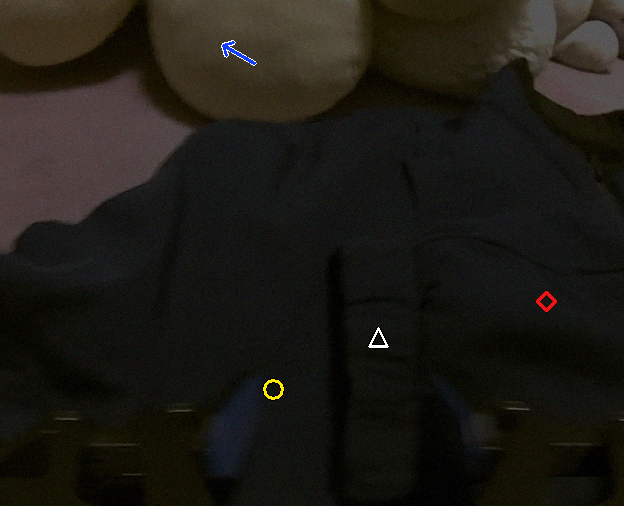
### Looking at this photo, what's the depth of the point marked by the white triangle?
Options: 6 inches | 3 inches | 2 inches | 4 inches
6 inches

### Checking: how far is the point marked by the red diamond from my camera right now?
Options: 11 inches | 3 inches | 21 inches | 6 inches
6 inches

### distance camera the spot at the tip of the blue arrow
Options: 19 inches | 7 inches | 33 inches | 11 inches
11 inches

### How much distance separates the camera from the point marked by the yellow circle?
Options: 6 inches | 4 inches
6 inches

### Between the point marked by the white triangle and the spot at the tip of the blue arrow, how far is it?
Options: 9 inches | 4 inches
9 inches

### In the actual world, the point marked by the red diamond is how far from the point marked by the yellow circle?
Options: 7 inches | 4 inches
4 inches

